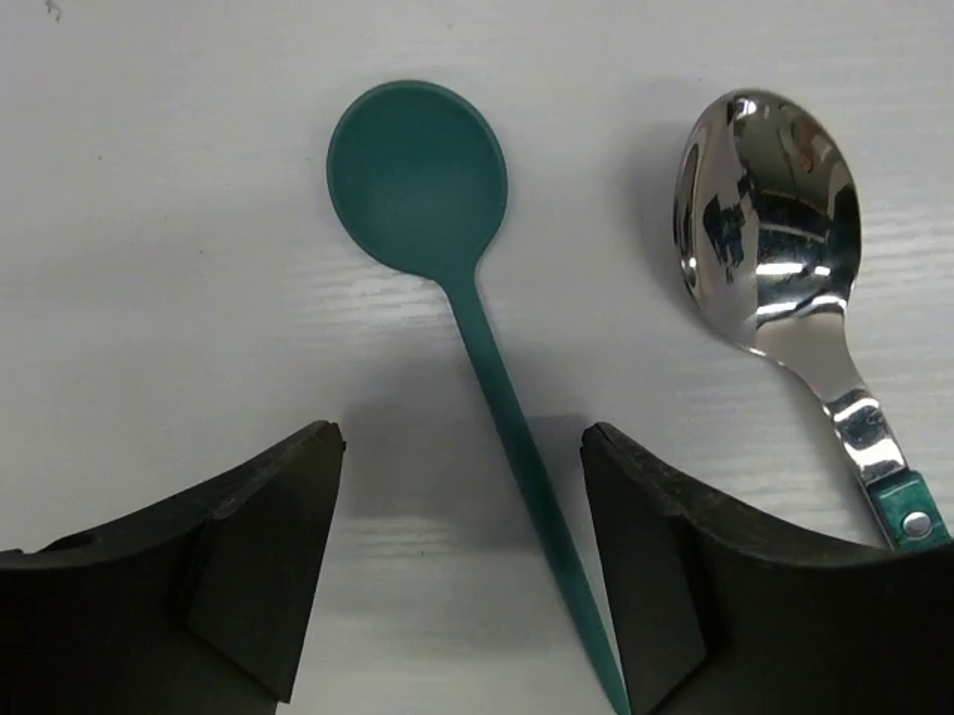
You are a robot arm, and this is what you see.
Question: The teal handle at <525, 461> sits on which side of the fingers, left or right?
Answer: Right

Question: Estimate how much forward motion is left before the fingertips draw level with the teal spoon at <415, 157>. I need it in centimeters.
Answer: 3.9 centimeters

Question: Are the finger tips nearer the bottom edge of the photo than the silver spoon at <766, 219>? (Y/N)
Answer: Y

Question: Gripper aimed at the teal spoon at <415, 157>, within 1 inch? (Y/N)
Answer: N

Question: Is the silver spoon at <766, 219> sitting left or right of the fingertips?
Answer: Right

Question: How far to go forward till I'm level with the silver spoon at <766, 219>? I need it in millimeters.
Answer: 15 millimeters

